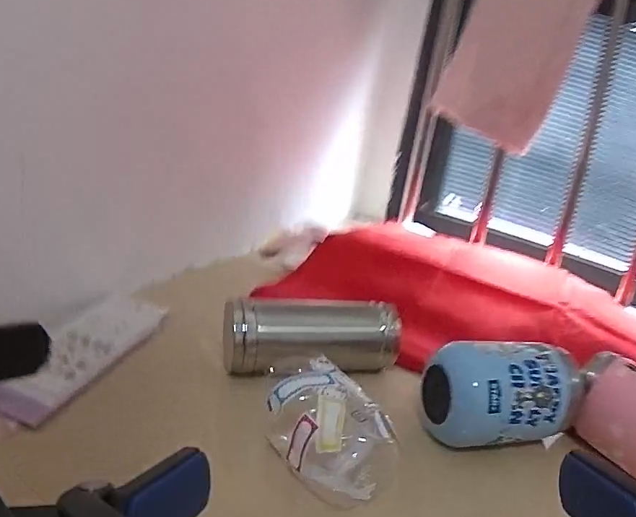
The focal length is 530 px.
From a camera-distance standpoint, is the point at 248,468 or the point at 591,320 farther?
the point at 591,320

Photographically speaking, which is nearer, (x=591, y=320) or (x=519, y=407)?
(x=519, y=407)

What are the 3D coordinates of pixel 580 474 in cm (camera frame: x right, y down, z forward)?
(6.1, 5.0, 10.8)

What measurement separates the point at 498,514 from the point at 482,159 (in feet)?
2.330

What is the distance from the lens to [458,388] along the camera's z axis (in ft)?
1.187

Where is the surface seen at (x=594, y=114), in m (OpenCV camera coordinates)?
(0.410, -0.233, 0.721)

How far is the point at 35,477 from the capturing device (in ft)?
0.958

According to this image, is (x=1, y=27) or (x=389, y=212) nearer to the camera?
(x=1, y=27)

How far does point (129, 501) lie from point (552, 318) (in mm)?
582

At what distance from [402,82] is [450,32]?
0.158 m

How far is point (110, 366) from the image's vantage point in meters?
0.430

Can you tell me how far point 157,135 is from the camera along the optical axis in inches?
21.80

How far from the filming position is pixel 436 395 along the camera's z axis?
1.264 feet

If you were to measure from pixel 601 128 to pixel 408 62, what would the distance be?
372 mm

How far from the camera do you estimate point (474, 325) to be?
57.2 cm

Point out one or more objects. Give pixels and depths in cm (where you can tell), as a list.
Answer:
- steel flask [310, 336]: 44.7 cm
- clear plastic cup [331, 434]
- sticker sheet [75, 369]: 40.9 cm
- blue printed cup [497, 403]: 35.3 cm

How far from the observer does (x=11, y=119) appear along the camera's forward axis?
0.390 meters

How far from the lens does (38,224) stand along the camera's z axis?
449 millimetres
